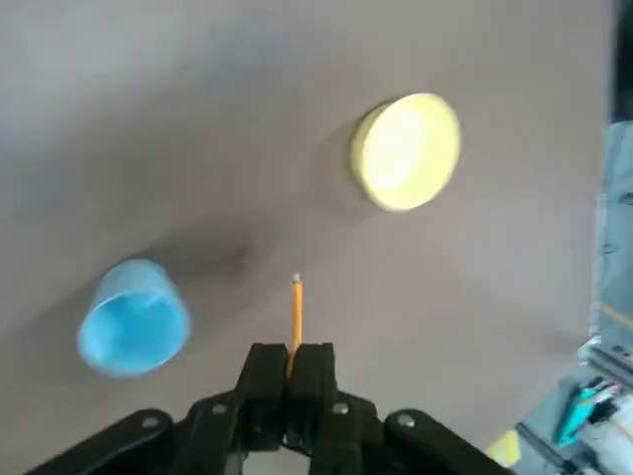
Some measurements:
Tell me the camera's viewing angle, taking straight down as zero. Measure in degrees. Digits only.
33

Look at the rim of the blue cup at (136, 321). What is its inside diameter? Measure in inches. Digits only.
2.7

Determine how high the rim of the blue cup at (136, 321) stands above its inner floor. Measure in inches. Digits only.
3.0

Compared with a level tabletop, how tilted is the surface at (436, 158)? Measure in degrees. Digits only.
74

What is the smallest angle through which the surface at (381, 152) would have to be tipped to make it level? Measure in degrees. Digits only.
3

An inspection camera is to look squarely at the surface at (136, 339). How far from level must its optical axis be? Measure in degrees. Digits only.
6

